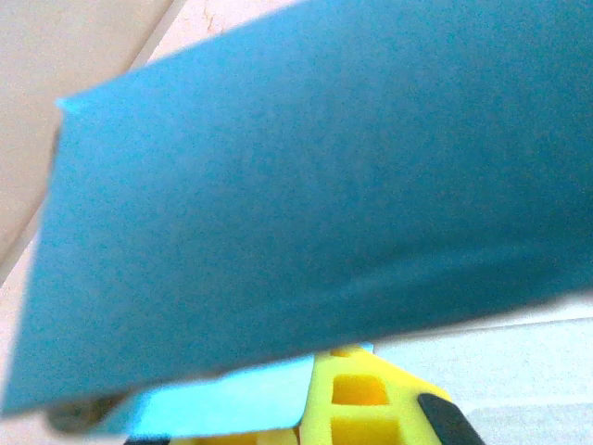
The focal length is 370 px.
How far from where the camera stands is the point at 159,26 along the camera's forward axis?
0.266 metres

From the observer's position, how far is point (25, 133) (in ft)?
0.821

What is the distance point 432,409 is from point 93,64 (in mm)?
304

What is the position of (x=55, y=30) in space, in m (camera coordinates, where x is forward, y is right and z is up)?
(0.237, -0.159, 0.126)

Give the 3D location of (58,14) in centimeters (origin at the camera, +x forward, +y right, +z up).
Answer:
(23.5, -15.5, 13.5)

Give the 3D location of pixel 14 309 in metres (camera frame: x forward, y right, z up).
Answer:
(0.232, -0.182, -0.056)

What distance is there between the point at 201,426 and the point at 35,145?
27.9 centimetres

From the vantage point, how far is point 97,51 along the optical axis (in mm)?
262

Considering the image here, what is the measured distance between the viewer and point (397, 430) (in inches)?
2.28

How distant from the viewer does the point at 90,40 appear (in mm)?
255

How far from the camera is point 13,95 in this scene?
0.235m

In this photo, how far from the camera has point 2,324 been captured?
231mm

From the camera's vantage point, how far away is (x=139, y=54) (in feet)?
0.883

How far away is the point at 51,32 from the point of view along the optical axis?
0.776 ft
